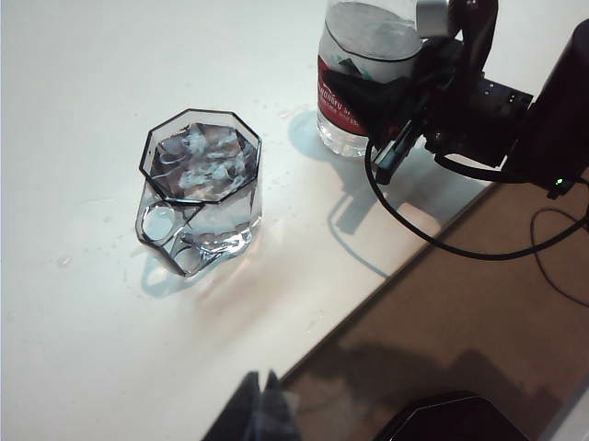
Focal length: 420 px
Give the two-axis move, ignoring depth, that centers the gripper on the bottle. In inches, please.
2.2 inches to the right, then 1.9 inches up
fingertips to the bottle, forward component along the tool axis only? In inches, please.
roughly 10.1 inches
